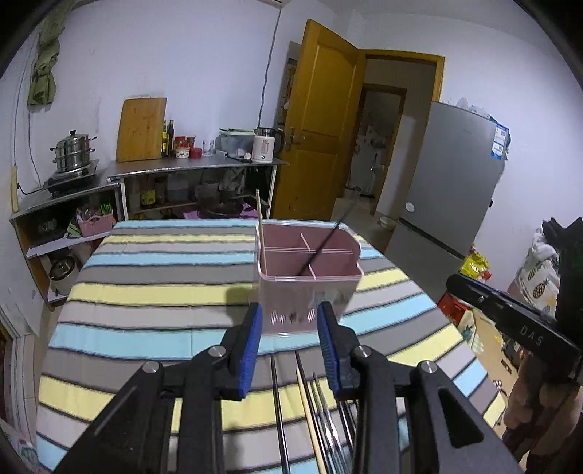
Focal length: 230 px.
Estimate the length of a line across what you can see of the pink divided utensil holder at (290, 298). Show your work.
Real size: about 16.5 cm
Edges: (306, 224), (314, 330)
Size in pixels = sqrt((314 - 306)^2 + (330 - 224)^2) = 106 px
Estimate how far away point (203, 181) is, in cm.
155.9
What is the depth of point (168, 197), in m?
1.386
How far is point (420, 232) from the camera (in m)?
1.146
